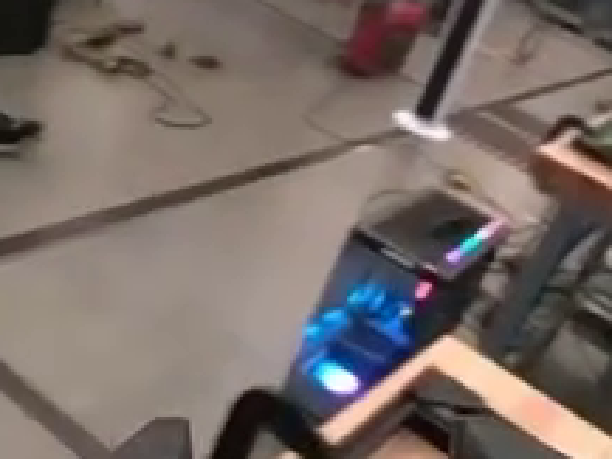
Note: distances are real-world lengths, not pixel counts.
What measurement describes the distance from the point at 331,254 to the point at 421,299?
112.2 cm

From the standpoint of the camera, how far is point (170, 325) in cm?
233.8

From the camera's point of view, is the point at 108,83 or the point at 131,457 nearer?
the point at 131,457

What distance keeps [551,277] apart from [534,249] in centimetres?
6.6

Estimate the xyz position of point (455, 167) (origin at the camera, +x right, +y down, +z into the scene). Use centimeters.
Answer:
(66.7, -27.3, 422.0)

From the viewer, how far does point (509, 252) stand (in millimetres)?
2226

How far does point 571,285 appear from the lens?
2.741 metres

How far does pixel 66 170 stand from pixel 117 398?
109.6 cm

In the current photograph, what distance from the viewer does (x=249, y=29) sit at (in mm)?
5027

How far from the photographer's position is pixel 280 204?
10.584ft

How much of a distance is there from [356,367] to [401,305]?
21.5 cm

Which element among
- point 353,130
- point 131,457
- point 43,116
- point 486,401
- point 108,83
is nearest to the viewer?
point 131,457

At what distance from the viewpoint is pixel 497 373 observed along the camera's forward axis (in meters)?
0.897

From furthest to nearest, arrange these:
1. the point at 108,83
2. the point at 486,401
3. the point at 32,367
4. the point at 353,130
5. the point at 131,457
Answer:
the point at 353,130, the point at 108,83, the point at 32,367, the point at 486,401, the point at 131,457

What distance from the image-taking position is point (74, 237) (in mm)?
2542

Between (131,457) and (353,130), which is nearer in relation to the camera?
(131,457)

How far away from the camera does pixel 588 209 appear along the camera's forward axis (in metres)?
1.693

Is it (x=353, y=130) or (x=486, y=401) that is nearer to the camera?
(x=486, y=401)

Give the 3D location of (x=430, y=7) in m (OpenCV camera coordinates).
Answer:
(0.672, -1.217, 5.193)

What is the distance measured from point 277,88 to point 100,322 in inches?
90.15

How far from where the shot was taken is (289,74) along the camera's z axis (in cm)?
455.2

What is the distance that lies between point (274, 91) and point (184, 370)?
90.47 inches

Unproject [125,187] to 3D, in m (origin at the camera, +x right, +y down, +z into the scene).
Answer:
(-0.583, -0.133, 2.929)
